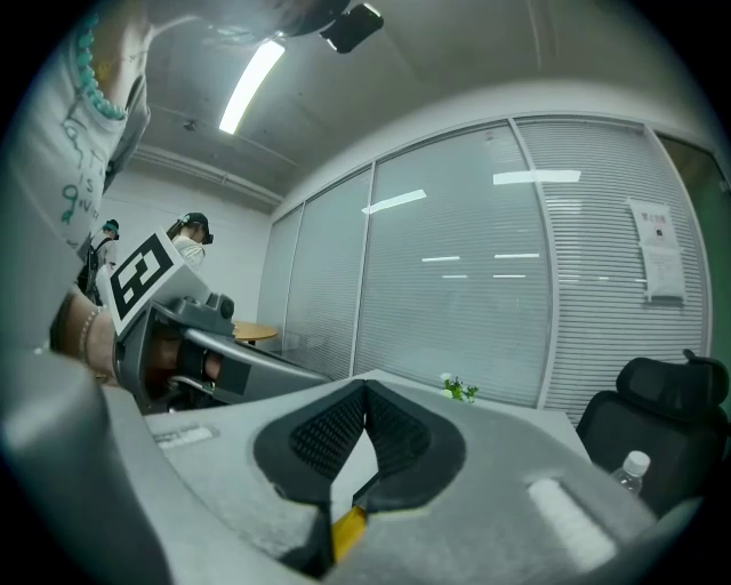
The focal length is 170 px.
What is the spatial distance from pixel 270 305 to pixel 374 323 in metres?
1.897

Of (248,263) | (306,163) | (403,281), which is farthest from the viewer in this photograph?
(248,263)

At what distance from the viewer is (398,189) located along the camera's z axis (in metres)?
1.148

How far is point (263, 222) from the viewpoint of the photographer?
8.939 feet

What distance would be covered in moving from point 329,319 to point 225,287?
218.0 cm

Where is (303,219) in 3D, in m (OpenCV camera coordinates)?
(-0.820, -0.959, 2.015)

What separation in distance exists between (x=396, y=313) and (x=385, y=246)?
471mm

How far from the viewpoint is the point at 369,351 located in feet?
3.724

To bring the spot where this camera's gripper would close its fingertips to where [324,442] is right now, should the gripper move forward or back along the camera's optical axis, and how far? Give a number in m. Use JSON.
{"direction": "back", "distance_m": 0.044}

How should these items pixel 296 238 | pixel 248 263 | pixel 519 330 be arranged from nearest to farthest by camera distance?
pixel 519 330 < pixel 296 238 < pixel 248 263

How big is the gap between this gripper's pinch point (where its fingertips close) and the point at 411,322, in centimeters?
91.4

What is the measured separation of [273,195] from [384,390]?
330.9 centimetres

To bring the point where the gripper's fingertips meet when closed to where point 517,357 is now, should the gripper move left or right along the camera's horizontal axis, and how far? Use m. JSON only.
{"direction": "right", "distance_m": 0.691}

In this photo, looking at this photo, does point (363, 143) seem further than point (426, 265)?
Yes

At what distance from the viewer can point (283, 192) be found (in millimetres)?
2647

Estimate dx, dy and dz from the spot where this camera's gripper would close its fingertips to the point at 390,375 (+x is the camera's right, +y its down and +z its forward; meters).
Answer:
(0.140, 0.423, 0.856)

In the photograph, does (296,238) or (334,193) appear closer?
(334,193)

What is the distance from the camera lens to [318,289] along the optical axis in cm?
159.6

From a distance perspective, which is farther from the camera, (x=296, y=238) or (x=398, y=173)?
(x=296, y=238)

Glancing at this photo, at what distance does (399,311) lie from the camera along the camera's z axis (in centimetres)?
103.6

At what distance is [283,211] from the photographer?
2468mm

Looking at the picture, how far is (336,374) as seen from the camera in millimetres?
1305

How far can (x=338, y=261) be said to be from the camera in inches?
57.35

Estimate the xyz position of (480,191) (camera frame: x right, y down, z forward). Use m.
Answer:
(0.638, -0.589, 0.788)

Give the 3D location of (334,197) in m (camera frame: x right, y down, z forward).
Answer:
(-0.355, -1.039, 1.661)

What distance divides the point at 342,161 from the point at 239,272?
2.321 meters

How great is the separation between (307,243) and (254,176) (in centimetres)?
199.7
